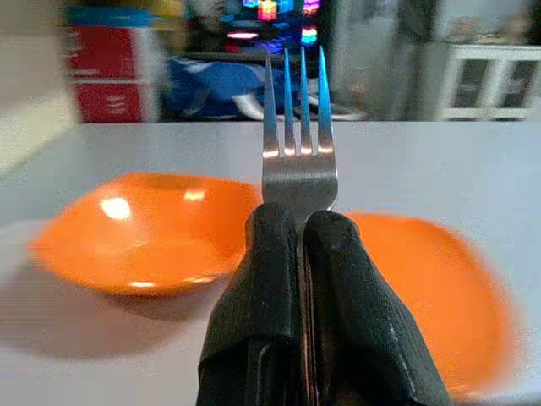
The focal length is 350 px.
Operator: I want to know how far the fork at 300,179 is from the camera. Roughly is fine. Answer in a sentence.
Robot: The distance between the lens and the fork at 300,179 is 12 centimeters.
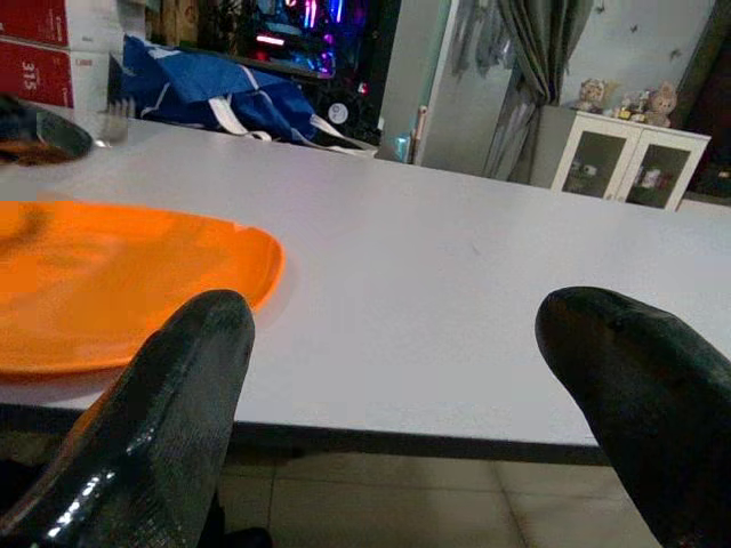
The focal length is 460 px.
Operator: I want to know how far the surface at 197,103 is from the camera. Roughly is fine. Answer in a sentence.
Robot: The distance between the lens and the surface at 197,103 is 88 centimeters.
